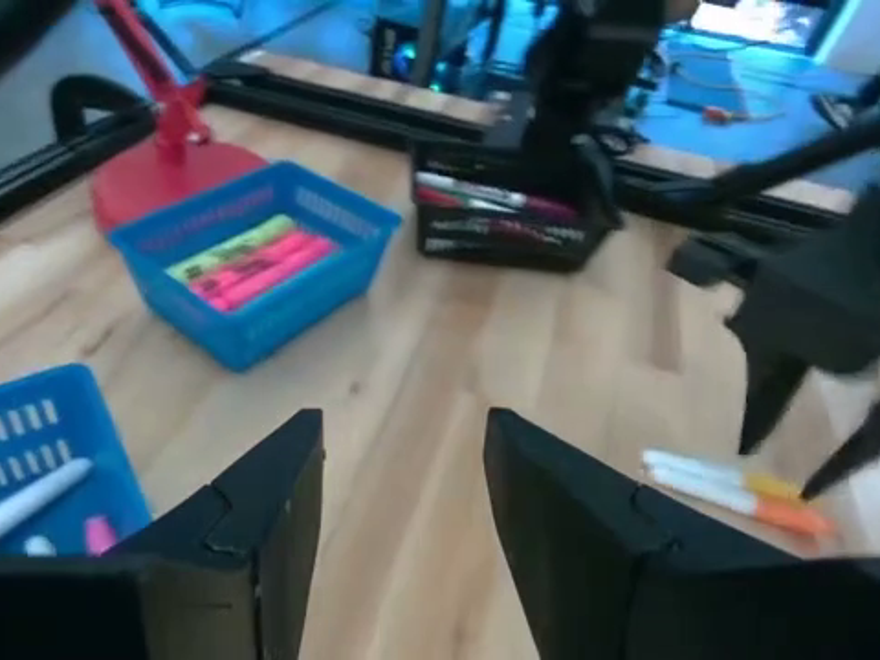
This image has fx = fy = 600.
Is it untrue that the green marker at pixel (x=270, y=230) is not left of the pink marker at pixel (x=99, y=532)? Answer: no
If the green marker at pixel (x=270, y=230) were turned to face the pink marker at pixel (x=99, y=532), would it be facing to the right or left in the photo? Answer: left
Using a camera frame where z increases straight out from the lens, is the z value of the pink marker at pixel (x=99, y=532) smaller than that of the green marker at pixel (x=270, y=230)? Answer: yes
